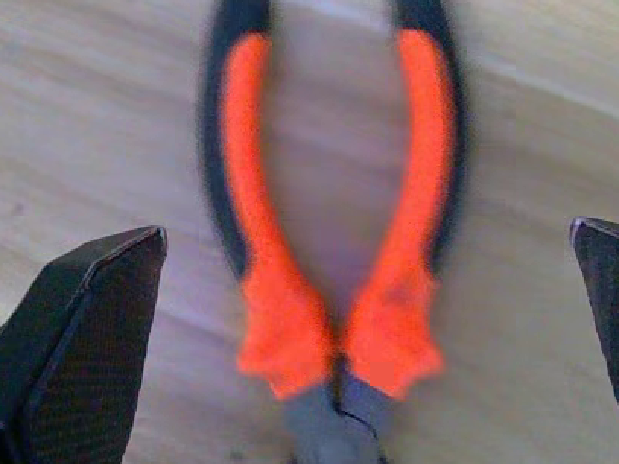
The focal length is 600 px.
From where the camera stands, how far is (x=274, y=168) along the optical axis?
0.461ft

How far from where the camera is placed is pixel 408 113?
0.457 ft

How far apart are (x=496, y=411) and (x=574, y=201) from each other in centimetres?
5.0

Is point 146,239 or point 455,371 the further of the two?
point 455,371

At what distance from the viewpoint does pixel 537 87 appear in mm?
138

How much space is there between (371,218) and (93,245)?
0.226 feet

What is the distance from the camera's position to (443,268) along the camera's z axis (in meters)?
0.137

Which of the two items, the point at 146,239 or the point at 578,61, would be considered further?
the point at 578,61

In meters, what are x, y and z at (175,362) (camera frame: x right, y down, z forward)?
(-0.031, 0.030, 0.141)

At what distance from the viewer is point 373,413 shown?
13.2cm

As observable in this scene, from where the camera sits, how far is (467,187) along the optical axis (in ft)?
0.452

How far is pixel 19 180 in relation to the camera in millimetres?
145

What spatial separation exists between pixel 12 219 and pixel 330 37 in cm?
8.8

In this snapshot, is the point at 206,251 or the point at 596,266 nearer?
the point at 596,266

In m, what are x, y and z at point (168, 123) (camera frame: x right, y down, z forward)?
(-0.034, -0.026, 0.142)

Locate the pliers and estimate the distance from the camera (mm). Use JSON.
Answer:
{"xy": [282, 311], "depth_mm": 129}

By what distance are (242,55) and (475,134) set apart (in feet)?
0.186

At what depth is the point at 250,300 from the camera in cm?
13.1
